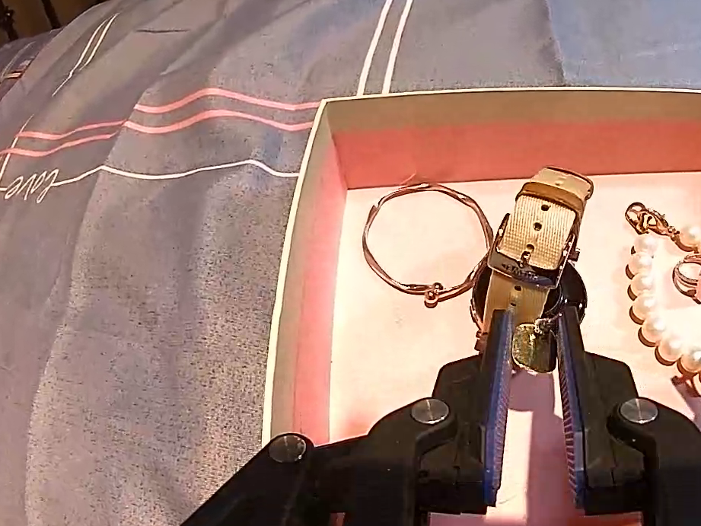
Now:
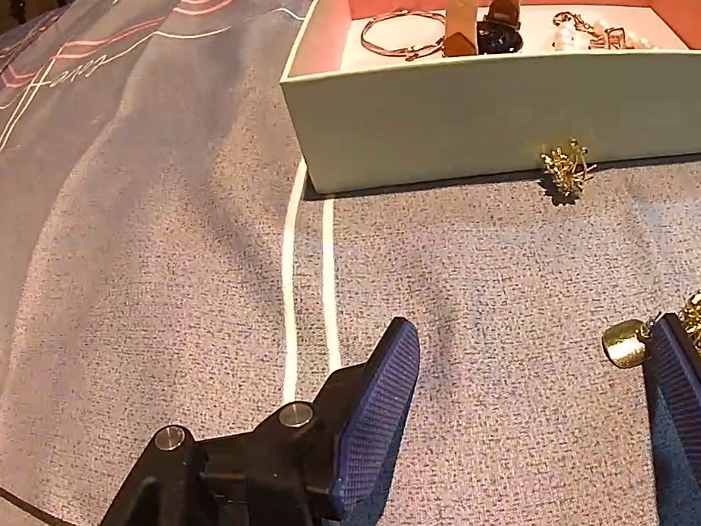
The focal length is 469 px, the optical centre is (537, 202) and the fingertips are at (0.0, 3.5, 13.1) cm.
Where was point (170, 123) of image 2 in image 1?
[129, 358]
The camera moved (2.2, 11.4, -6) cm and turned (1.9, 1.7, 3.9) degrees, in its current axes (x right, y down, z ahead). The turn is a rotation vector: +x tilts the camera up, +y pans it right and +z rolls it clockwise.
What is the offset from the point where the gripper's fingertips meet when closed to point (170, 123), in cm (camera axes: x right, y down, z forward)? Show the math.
In image 1: (129, 358)
Lens distortion: too large to triangulate
Depth ≈ 17.3 cm
Right of the camera ≈ -17.7 cm
Down from the camera ≈ -3.8 cm
From the fingertips = (right, down, depth) - fingertips = (-17.7, -3.8, 17.3) - (0.0, 3.5, 13.1) = (-17.7, -7.3, 4.2) cm
Between the fingers? no
